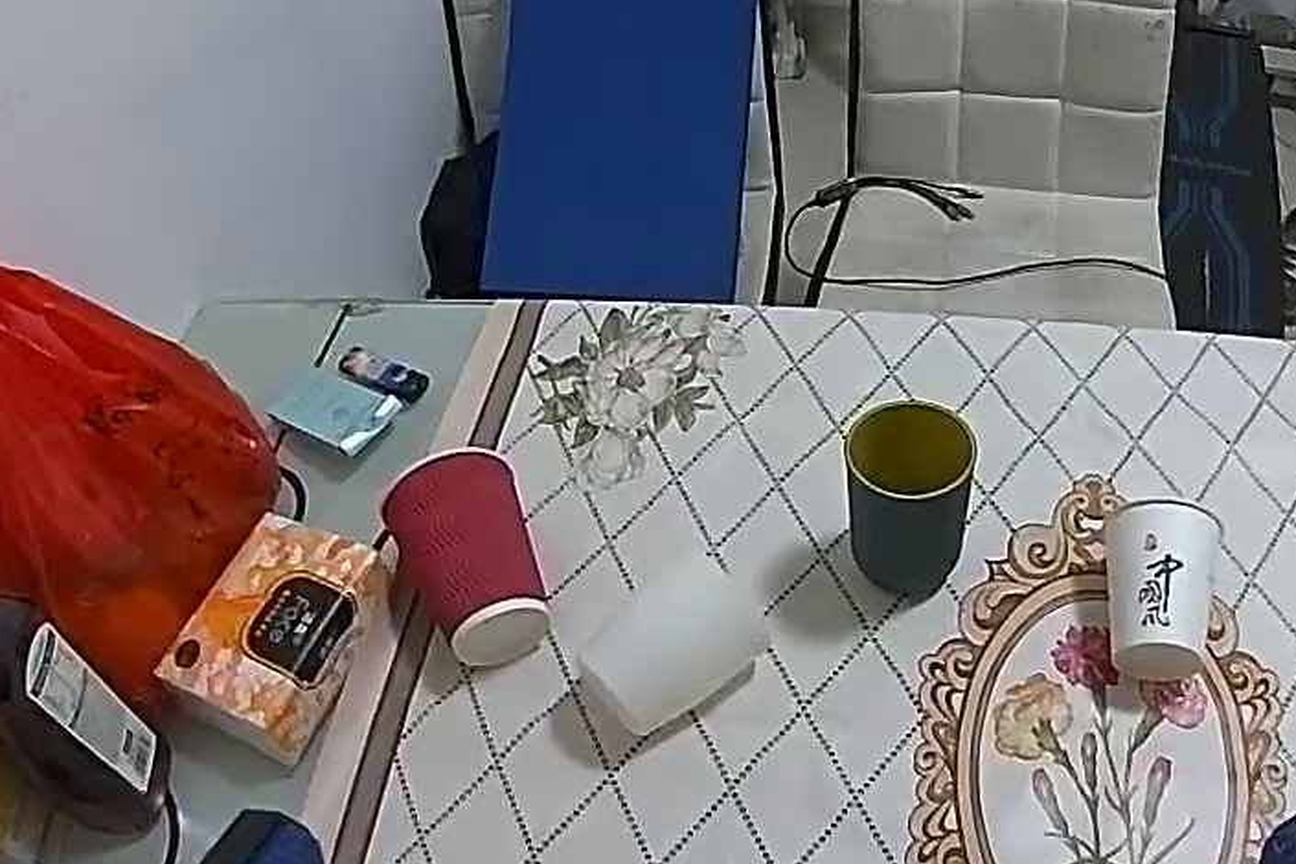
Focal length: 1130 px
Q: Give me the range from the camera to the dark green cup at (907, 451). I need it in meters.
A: 0.638
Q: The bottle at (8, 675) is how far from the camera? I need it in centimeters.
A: 47.3
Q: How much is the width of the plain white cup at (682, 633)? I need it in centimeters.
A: 9.6
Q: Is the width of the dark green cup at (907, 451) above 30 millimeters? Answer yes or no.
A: Yes
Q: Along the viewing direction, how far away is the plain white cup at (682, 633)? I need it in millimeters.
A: 599
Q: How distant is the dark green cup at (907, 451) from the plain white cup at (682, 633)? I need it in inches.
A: 6.4
